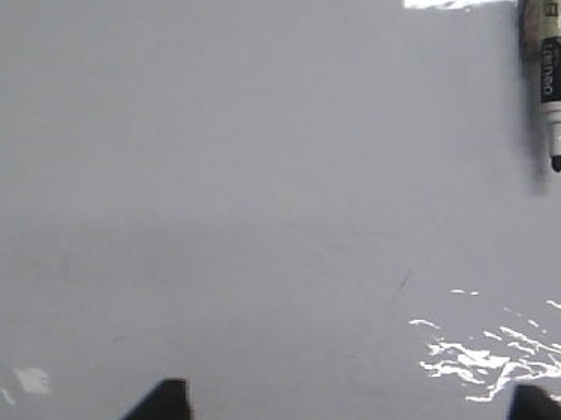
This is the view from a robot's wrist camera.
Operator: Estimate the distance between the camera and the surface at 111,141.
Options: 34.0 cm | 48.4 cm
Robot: 34.0 cm
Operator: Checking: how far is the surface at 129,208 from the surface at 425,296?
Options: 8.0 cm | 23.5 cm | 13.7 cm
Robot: 13.7 cm
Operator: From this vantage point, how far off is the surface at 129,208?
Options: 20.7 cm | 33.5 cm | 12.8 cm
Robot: 33.5 cm
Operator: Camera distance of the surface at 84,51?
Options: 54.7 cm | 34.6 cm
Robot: 34.6 cm
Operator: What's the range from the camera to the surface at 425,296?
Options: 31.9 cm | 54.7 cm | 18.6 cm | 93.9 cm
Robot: 31.9 cm
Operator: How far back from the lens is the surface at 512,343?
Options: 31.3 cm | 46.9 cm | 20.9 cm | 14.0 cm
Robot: 31.3 cm
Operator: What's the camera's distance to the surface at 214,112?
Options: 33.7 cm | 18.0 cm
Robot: 33.7 cm
